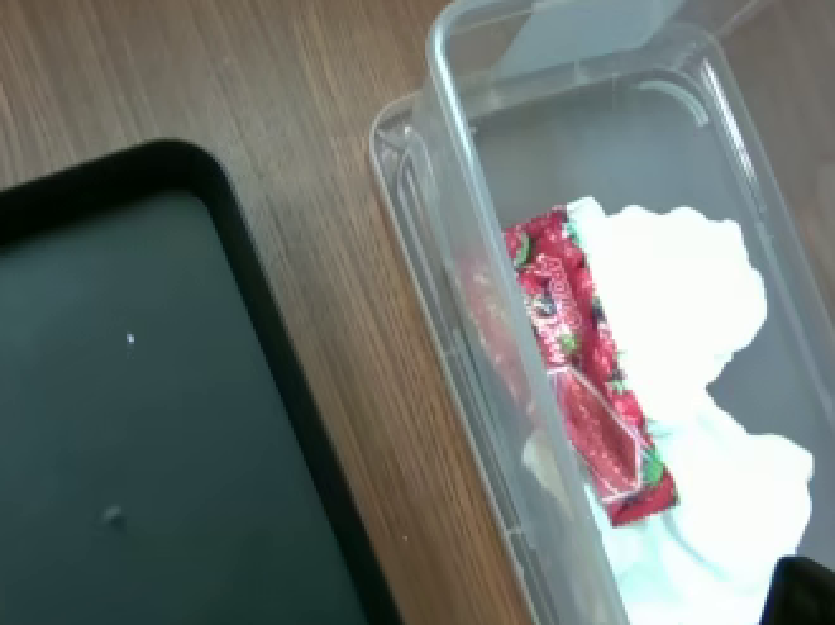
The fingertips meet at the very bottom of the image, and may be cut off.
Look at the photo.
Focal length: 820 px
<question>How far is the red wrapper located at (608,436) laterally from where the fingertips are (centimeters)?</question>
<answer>right: 10.0 centimetres</answer>
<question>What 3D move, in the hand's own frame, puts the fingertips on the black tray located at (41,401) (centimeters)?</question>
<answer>left: 14.0 centimetres, down: 11.6 centimetres, forward: 22.4 centimetres</answer>
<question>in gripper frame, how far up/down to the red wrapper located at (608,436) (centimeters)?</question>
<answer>down: 12.6 centimetres</answer>
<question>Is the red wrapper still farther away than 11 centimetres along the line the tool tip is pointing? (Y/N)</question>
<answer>Y</answer>
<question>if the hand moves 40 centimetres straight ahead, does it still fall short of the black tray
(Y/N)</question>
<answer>N</answer>
